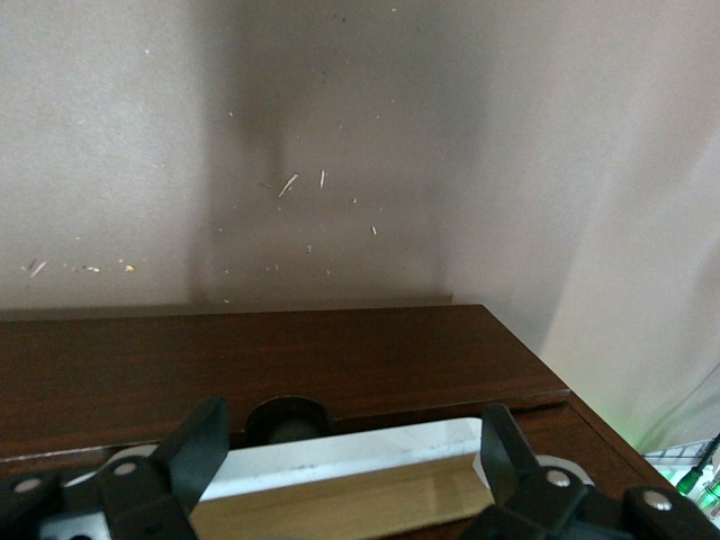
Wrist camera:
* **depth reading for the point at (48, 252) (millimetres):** 240
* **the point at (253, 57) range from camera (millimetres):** 230
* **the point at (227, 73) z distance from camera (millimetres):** 230
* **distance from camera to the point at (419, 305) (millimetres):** 336
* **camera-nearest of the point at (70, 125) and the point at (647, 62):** point at (70, 125)
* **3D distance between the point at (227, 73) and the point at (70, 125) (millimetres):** 83
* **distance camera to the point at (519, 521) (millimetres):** 84
